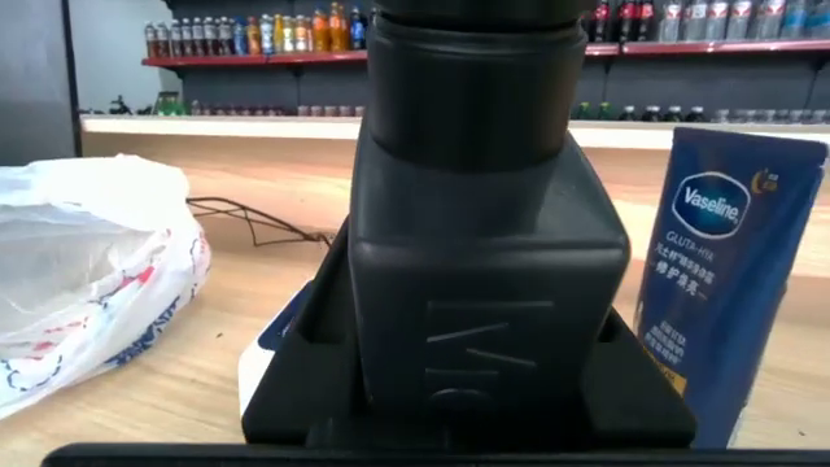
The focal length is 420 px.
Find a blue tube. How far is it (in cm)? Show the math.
Position in the image: (726, 260)
Edge pixels: (645, 269), (780, 299)
Apparent size = sqrt((780 - 645)^2 + (299 - 269)^2) = 138 px
True size ≈ 6.7 cm
Distance = focal length * true size / apparent size = 420 * 6.7 / 138 = 20.4 cm
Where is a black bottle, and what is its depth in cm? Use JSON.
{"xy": [474, 247], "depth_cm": 5.6}
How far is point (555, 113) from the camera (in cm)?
6.2
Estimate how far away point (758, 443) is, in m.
0.269
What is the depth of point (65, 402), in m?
0.308
